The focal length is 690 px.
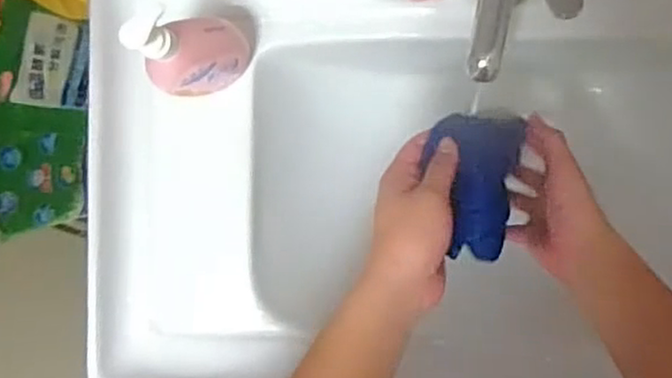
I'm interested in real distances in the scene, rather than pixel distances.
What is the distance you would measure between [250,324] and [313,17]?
317mm

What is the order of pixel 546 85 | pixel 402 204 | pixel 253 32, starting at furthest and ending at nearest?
pixel 546 85 > pixel 253 32 > pixel 402 204

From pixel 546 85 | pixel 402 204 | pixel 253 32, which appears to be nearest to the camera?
pixel 402 204

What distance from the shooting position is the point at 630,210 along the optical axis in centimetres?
72.7

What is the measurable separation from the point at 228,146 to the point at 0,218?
0.259m

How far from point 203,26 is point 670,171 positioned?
484mm

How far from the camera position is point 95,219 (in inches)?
27.04

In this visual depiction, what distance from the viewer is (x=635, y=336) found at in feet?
1.705

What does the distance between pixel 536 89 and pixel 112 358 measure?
527mm

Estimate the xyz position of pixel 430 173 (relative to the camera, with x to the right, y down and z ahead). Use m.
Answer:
(0.071, -0.014, 0.518)

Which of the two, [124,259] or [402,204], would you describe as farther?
[124,259]

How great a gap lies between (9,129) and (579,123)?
61.6 centimetres

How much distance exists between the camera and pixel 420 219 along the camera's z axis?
499 millimetres

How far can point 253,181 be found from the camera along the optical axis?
704mm

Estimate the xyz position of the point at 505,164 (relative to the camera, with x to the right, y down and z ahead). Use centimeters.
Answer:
(13.6, -2.1, 55.1)

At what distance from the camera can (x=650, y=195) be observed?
27.98 inches

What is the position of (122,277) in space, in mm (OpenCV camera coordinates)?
(-210, 84, 697)

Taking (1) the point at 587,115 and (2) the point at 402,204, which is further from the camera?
(1) the point at 587,115

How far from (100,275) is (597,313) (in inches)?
17.98

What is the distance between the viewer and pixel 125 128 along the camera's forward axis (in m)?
0.693

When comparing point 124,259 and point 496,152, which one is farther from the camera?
point 124,259

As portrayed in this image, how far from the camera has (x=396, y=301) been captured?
1.609 ft

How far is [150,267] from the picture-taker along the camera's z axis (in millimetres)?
703
